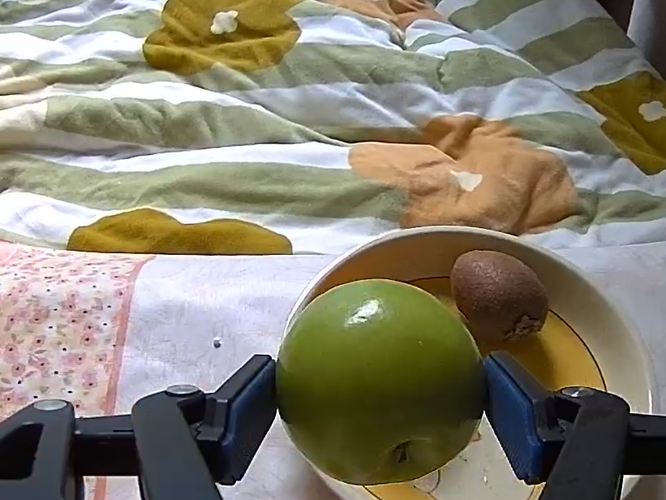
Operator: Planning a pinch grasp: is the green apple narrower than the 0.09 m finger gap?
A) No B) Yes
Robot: B)
